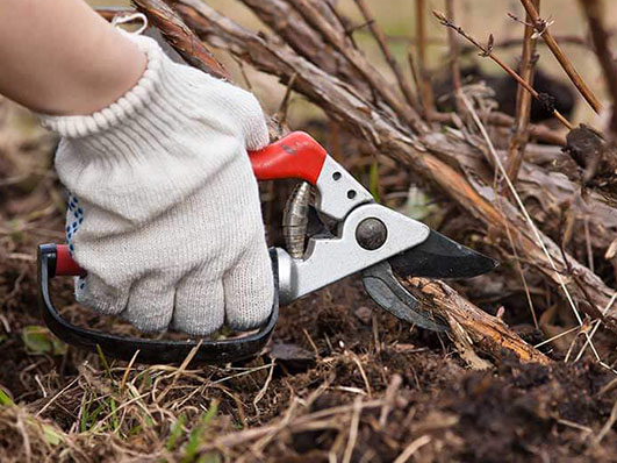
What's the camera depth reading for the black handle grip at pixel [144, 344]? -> 66.1cm from the camera.
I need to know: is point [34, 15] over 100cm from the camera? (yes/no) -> No
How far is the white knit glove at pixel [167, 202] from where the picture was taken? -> About 62.8cm.
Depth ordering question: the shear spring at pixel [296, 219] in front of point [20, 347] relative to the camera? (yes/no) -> Yes
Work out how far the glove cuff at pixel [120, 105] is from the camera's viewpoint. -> Around 61.3cm.
